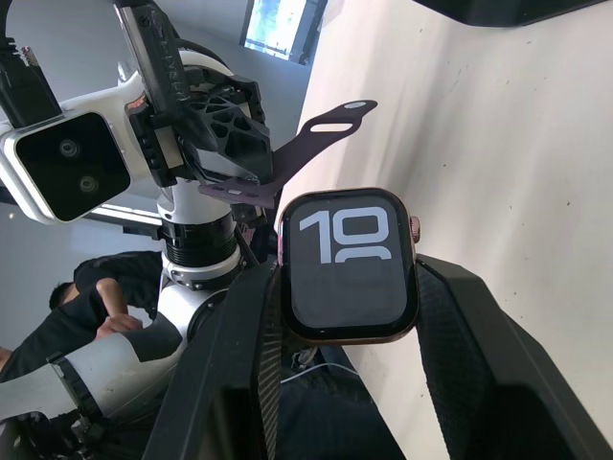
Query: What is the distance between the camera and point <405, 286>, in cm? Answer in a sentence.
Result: Point <405, 286> lies at roughly 9.0 centimetres from the camera.
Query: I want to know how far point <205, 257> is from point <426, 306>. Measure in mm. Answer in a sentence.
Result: The straight-line distance between point <205, 257> and point <426, 306> is 244 millimetres.
